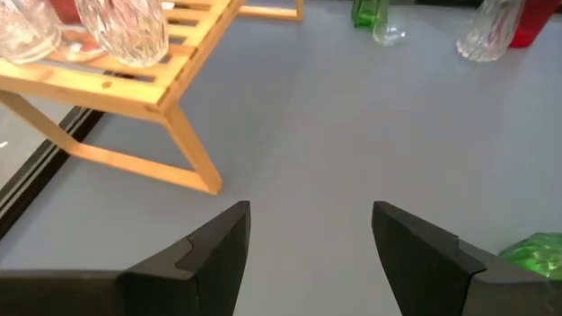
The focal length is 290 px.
Question: Pixel 257,94: how much farther than pixel 397,236 (inches)?
Answer: Approximately 14.5 inches.

Question: Pixel 386,58 and pixel 249,304: which one is nearer to the camera?
Answer: Pixel 249,304.

Question: please estimate depth for pixel 217,27
In inches, please.
Answer: Approximately 10.9 inches.

Question: What is the depth value of pixel 429,50 (inches)?
Answer: Approximately 18.3 inches.

Question: Quick one: depth of pixel 264,215 (inches)?
Answer: Approximately 13.6 inches.

Question: Using depth, how far is pixel 386,58 from pixel 429,50 (inches)?
Answer: Approximately 2.8 inches.

